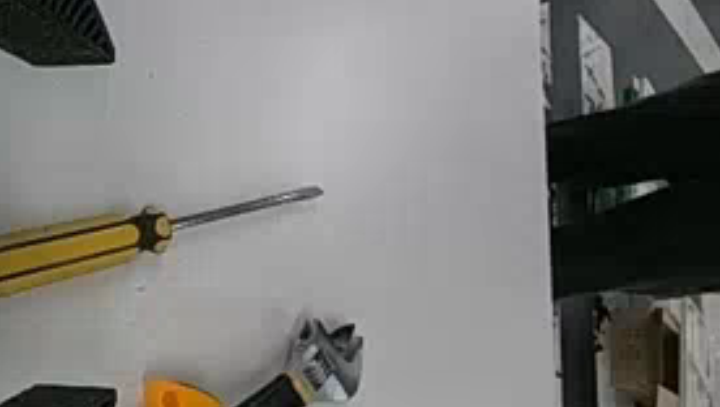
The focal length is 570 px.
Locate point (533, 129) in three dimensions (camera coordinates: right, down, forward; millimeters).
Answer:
(164, -71, 555)

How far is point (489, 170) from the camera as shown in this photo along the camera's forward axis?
0.481 meters

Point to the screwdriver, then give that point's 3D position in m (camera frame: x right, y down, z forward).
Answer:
(53, 256), at (-0.112, 0.020, 0.199)

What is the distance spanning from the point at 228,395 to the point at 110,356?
2.42 inches

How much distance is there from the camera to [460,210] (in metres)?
0.437

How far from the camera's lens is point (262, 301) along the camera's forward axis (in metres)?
0.286

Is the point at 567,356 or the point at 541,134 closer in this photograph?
the point at 541,134

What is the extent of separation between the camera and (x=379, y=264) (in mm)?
358

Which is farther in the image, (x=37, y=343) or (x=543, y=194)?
(x=543, y=194)

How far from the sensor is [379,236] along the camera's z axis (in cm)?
36.3

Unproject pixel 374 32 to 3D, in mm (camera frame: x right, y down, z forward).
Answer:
(9, -118, 398)

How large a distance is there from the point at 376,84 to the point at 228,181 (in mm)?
149

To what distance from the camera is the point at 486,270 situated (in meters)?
0.450

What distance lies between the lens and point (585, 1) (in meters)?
3.030

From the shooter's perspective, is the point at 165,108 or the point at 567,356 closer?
the point at 165,108

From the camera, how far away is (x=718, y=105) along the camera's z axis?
92.7cm

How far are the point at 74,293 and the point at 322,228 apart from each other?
14.5cm

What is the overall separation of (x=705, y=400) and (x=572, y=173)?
223.5 cm
